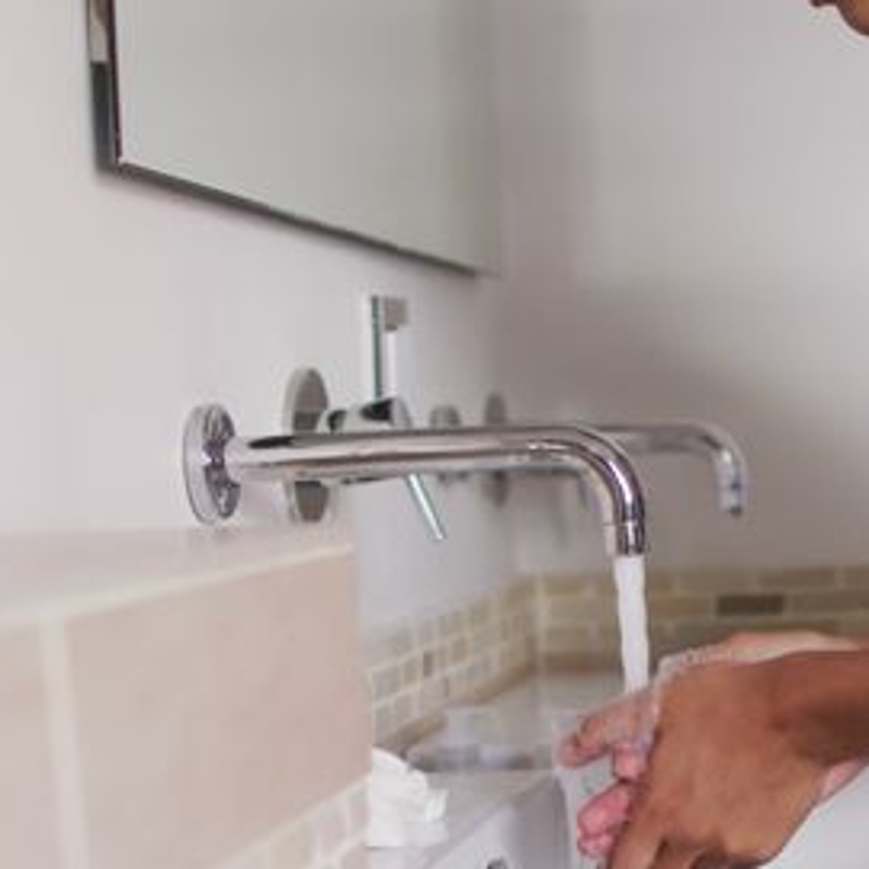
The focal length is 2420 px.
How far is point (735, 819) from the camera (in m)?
1.018
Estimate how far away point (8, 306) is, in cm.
98.4
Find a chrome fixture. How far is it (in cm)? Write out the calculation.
Position in the image: (402, 456)
Endpoints: (184, 447), (636, 472)
Span in the image = sqrt((636 - 184)^2 + (472 - 447)^2) = 453 px
True span: about 20.8 cm
Depth = focal length * true span / span in the image = 2420 * 20.8 / 453 = 111.1 cm
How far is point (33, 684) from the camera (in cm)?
70.8
